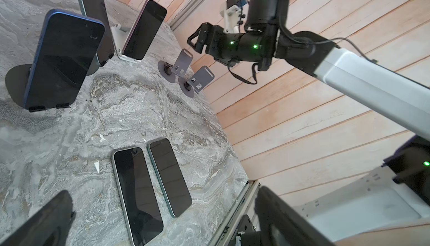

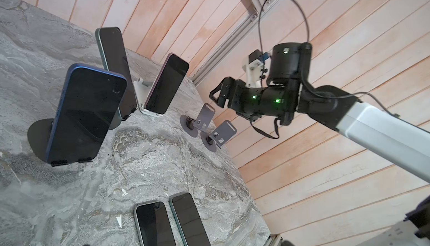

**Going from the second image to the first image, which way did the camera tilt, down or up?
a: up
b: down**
b

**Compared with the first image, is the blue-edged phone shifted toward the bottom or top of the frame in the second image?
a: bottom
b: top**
a

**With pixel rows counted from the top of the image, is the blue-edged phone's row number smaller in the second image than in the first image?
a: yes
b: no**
b

